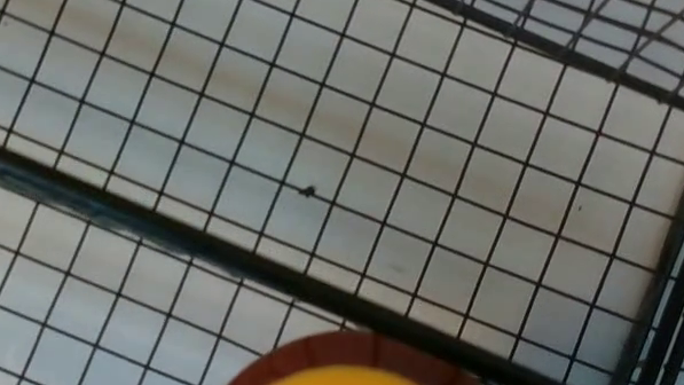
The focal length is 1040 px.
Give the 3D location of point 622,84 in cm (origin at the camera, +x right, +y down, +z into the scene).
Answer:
(8.1, -3.1, 30.6)

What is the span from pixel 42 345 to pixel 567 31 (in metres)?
0.173

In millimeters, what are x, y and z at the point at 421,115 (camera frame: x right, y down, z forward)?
(23, -22, 301)

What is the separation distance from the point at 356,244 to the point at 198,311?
49 mm

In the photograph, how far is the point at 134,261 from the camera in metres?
0.287

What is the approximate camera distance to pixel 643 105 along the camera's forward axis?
308 millimetres

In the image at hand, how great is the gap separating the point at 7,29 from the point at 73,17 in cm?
1.9

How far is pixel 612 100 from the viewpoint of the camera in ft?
1.002

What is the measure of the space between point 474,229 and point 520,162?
0.077 ft

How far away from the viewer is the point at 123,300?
0.939ft

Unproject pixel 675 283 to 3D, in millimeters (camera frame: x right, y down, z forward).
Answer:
(96, 26, 306)

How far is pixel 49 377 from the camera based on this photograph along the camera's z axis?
28.3cm

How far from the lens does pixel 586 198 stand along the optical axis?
0.304 meters

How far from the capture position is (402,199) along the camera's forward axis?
11.80 inches

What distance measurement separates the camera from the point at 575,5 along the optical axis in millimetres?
307

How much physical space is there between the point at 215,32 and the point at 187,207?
1.99 inches

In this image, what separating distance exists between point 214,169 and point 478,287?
83 mm

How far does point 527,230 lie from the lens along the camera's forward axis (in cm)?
30.3
